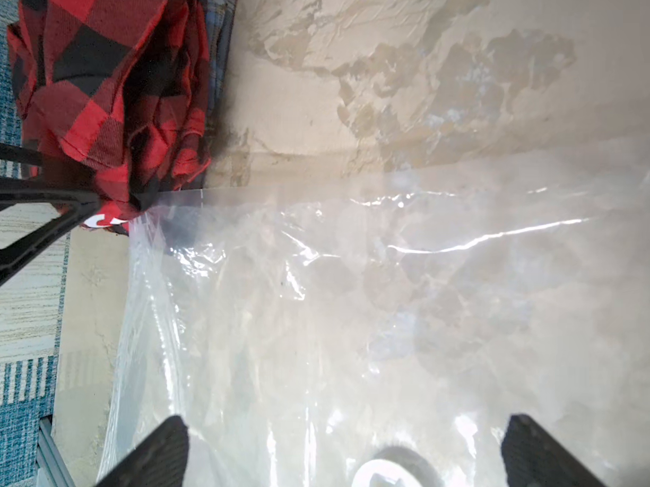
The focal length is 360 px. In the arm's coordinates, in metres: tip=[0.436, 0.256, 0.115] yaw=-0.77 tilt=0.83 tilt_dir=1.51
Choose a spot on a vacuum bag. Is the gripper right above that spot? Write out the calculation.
Vacuum bag: pixel (393, 311)
Spot straight below the gripper: (466, 375)
Error right in the picture ≈ -0.039 m
Error up in the picture ≈ 0.027 m
Picture right, in the arm's axes = (cos(yaw), sin(yaw)) = (cos(-0.77), sin(-0.77)) = (0.718, -0.696)
Picture up, in the arm's axes = (-sin(yaw), cos(yaw)) = (0.696, 0.718)
Move = error right × picture right + error up × picture up = -0.039 × (0.718, -0.696) + 0.027 × (0.696, 0.718) = (-0.009, 0.047) m
Goal = tip + move = (0.436, 0.256) + (-0.009, 0.047) = (0.427, 0.303) m
Length of the move = √((-0.009)² + 0.047²) = 0.048 m
Lined up (within 0.02 m)? 0.048 ≥ 0.02, so no
